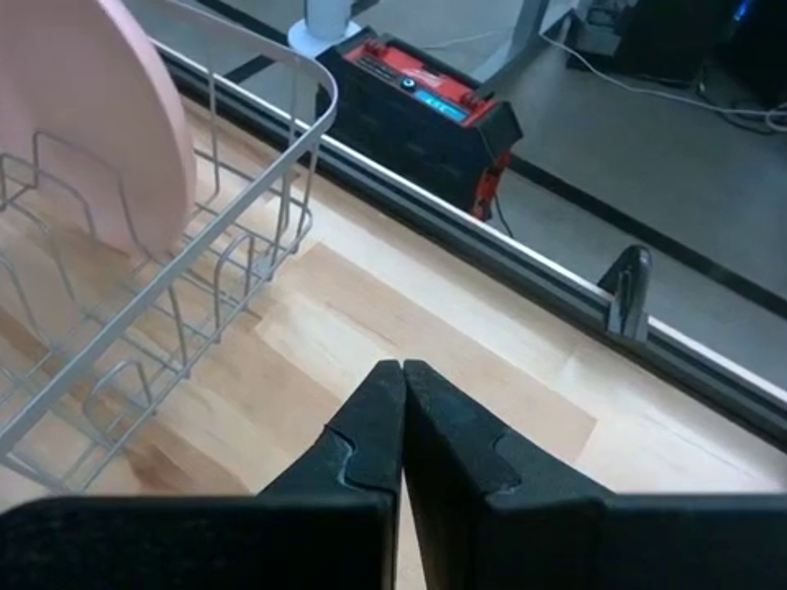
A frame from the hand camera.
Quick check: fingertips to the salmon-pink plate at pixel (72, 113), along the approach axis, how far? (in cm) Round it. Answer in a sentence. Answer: The fingertips would draw level with the salmon-pink plate at pixel (72, 113) after a forward move of 20 cm.
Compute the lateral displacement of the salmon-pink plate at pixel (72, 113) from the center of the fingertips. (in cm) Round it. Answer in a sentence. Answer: The off-center distance of the salmon-pink plate at pixel (72, 113) from the gripper centerline is 17 cm left.
